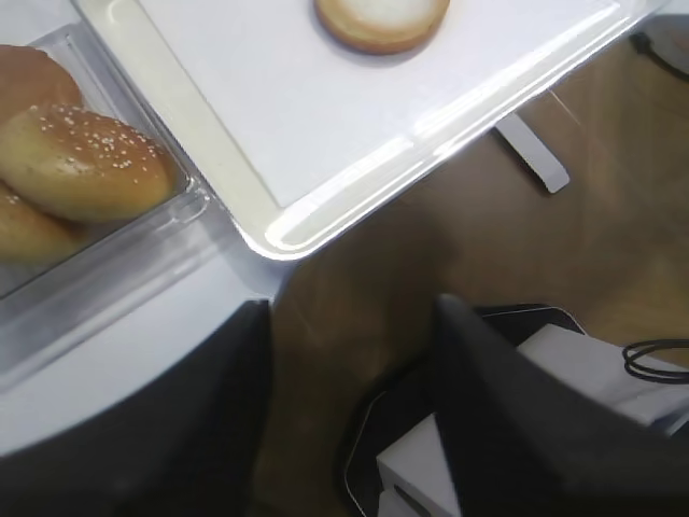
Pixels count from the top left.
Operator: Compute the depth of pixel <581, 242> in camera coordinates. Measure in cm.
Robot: 122.8cm
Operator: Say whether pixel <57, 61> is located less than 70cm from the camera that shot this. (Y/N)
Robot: Y
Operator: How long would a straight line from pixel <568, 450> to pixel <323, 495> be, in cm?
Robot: 109.9cm
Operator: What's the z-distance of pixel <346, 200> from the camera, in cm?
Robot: 33.8cm
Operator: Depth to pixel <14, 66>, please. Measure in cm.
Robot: 32.9cm
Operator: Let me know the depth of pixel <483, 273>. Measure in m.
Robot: 1.200m
